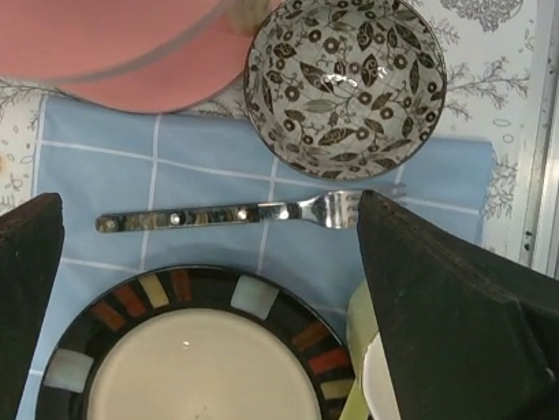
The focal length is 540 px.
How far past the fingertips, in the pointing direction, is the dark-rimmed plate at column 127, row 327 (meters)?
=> 0.053
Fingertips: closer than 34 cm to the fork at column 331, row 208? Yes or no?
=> Yes.
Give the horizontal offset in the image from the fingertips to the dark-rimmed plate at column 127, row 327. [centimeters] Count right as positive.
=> -5.8
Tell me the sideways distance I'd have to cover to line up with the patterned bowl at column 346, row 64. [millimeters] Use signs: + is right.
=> +89
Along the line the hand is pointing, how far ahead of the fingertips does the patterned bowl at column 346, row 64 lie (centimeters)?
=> 18.7
